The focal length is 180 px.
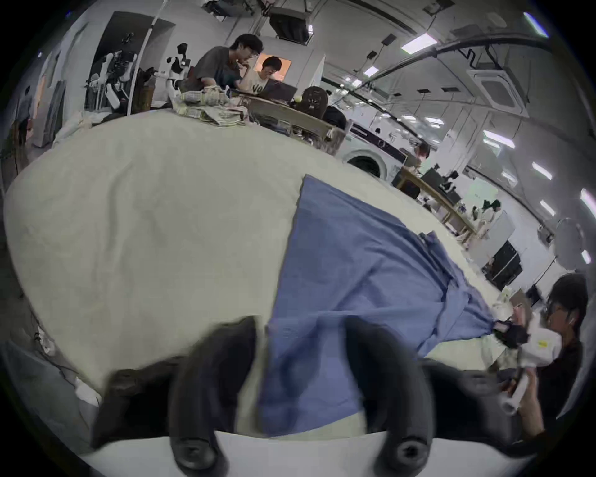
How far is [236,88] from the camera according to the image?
3.369 ft

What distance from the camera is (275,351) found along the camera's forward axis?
4.42 inches

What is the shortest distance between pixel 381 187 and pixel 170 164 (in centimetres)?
89.7

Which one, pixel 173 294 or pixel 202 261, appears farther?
pixel 202 261

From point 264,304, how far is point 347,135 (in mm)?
1454

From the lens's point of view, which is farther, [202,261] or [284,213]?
[284,213]

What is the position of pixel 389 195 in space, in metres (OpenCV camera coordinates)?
(0.426, -0.202, 0.742)

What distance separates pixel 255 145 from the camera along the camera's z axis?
0.480 m

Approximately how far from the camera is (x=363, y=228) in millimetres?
327

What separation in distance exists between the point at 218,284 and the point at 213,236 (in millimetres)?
60

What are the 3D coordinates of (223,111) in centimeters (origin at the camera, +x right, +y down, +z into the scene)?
(-31.2, -53.3, 57.3)

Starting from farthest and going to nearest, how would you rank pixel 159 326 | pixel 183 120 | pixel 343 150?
pixel 343 150, pixel 183 120, pixel 159 326

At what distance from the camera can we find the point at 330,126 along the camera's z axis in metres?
1.216

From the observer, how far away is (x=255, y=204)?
25.3cm

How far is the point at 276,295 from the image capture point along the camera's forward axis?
163 millimetres

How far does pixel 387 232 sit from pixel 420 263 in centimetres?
10.6

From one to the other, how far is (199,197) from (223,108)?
684 millimetres

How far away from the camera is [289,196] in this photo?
311 mm

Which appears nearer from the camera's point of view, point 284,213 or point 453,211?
point 284,213

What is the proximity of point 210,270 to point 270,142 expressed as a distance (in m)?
0.580

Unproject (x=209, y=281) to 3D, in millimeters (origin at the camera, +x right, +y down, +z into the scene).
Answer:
(-79, 38, 144)

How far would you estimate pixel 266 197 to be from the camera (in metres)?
0.281

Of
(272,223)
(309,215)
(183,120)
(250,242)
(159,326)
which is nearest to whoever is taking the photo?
(159,326)
